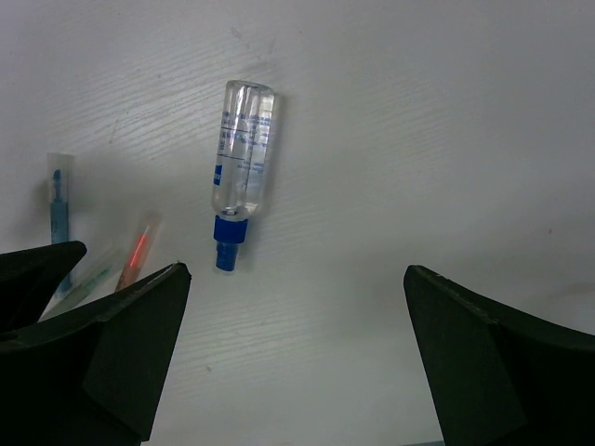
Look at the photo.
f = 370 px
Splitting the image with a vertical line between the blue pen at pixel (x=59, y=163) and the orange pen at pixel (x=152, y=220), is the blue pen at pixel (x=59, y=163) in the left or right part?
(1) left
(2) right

1

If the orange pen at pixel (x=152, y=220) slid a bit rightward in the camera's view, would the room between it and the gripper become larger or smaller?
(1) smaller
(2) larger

1

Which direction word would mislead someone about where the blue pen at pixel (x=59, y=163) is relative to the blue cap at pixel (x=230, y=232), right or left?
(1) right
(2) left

1

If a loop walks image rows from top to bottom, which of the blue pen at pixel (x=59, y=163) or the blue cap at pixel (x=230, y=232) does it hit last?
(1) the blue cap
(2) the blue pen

1

